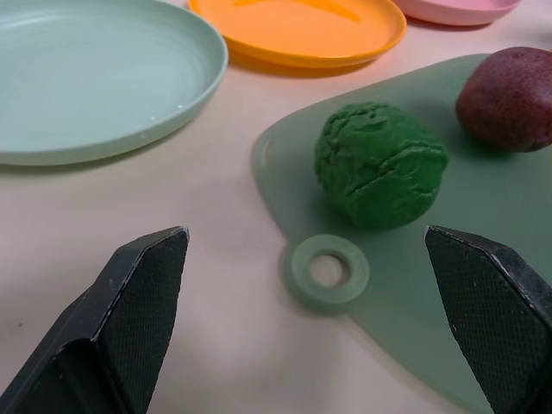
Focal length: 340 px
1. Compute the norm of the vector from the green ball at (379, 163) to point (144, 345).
10.4 centimetres
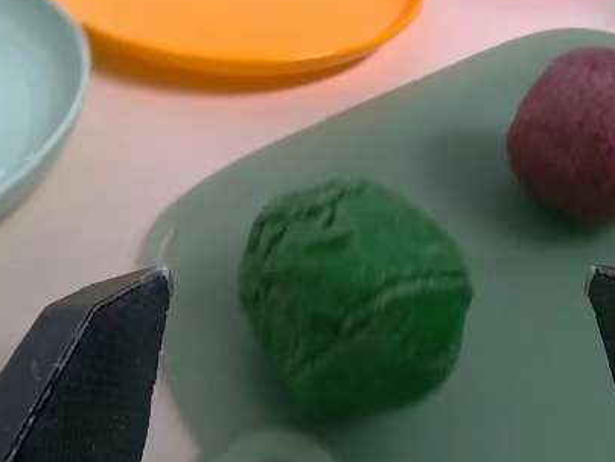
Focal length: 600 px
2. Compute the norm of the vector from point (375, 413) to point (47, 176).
13.8 centimetres
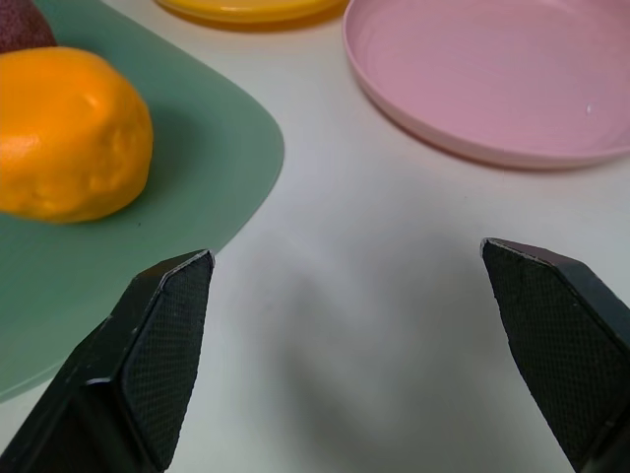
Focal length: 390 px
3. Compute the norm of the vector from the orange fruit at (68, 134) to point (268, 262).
8.8 centimetres
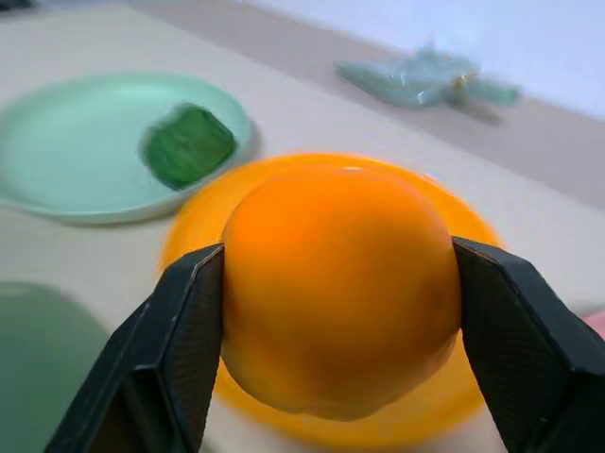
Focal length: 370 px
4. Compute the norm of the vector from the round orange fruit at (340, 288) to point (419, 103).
38.2 centimetres
